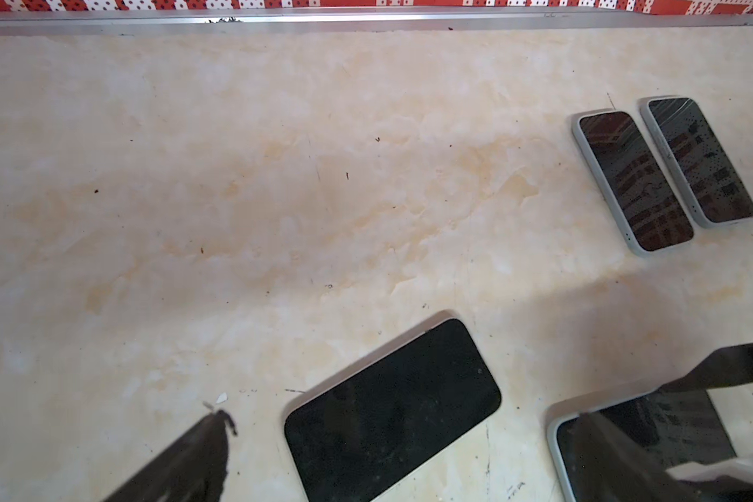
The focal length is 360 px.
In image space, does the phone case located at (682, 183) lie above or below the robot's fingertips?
above
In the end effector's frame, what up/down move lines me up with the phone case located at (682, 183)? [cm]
4.5 down
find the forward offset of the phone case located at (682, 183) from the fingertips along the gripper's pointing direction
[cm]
29.5
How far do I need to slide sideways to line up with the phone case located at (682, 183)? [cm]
29.9 right
